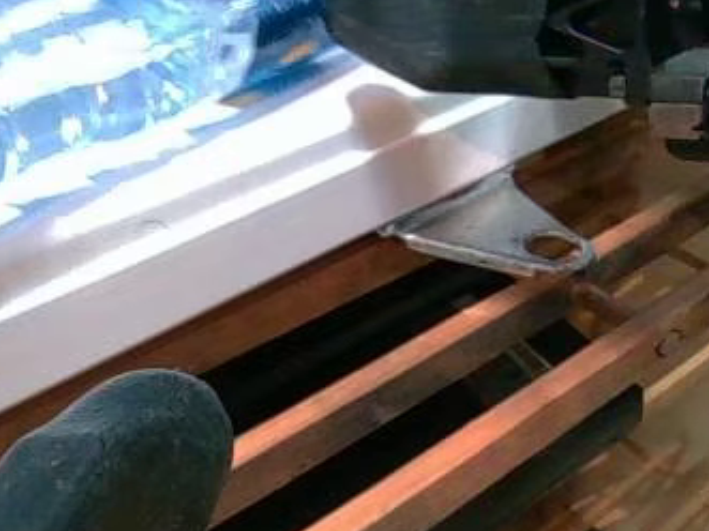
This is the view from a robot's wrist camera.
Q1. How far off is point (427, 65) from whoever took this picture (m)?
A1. Approx. 0.170 m.

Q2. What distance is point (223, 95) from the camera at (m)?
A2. Approx. 0.185 m.

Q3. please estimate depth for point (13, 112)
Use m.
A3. Approx. 0.156 m.

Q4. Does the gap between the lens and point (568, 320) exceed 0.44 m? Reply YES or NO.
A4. NO.

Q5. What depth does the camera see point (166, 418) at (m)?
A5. Approx. 0.085 m.

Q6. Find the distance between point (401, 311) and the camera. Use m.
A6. Approx. 0.223 m.

